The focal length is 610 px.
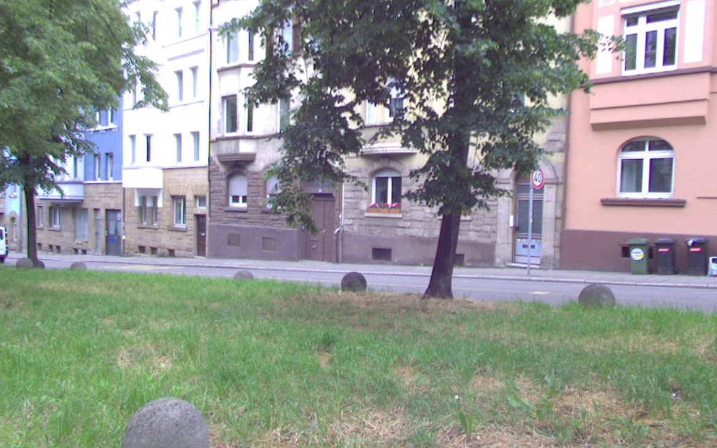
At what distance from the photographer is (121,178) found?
35.7 metres

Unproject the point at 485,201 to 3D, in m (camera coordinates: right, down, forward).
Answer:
(1.61, -0.27, 7.84)

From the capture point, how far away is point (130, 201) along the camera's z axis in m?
35.1

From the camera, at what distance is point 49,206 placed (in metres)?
42.6

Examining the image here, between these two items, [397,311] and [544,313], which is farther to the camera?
[397,311]

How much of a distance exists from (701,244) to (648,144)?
10.3ft

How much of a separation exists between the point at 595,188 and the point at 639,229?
164 cm

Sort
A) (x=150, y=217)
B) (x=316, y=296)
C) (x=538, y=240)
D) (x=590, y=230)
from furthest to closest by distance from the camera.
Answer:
(x=150, y=217) > (x=538, y=240) > (x=590, y=230) > (x=316, y=296)

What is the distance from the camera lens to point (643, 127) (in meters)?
16.7

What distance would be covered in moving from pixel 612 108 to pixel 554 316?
11402 mm

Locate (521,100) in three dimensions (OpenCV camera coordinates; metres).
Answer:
(1.94, -1.44, 7.36)

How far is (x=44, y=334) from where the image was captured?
726cm

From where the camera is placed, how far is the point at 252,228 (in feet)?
90.7

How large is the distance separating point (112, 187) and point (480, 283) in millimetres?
27335

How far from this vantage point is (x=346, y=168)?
383 inches

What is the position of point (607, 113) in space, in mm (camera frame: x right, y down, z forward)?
(6924, -2993, 17181)

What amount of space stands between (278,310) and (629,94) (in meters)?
12.7

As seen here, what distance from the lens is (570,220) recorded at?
59.3 feet

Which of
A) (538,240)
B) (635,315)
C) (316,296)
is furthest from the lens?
(538,240)

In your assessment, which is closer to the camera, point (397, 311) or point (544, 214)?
point (397, 311)

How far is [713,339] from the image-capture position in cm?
584

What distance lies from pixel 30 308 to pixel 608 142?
1496 centimetres
